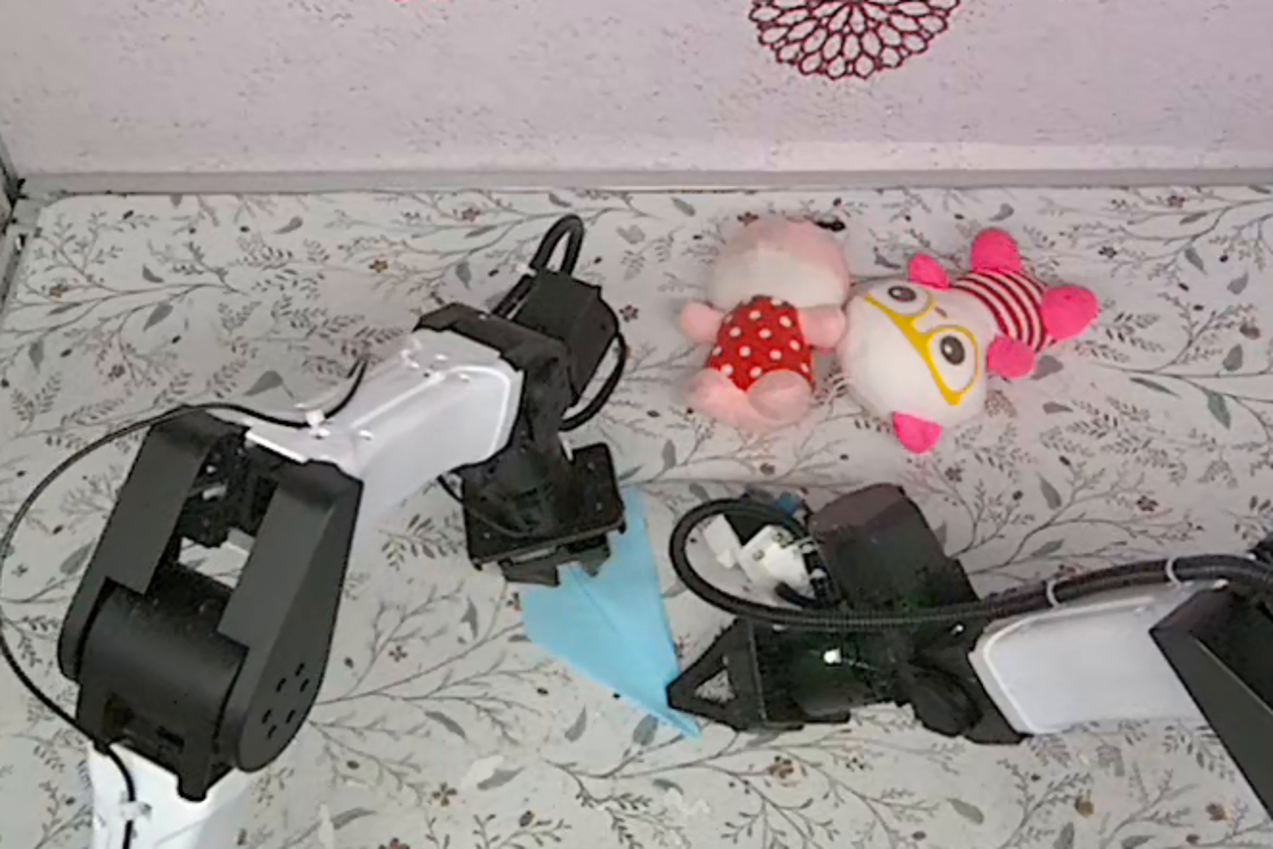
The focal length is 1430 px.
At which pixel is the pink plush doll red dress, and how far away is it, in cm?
(778, 287), 108.2 cm
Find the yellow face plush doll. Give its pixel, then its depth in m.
(920, 344), 1.025 m
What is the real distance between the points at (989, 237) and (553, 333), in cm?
43.8
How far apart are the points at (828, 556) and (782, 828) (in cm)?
19.5
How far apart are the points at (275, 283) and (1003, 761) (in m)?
0.666
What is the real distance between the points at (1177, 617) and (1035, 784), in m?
0.394
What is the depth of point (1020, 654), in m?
0.693
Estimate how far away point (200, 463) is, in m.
0.578
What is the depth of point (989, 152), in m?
1.281
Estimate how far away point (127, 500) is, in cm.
58.3
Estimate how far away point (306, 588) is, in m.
0.559
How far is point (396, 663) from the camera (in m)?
0.956
